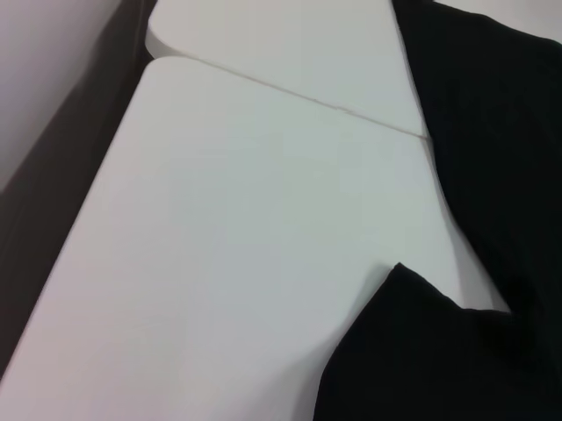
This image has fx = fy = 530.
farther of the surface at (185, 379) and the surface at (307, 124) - the surface at (307, 124)
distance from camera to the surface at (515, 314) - 31.1 cm
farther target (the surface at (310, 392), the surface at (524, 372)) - the surface at (524, 372)
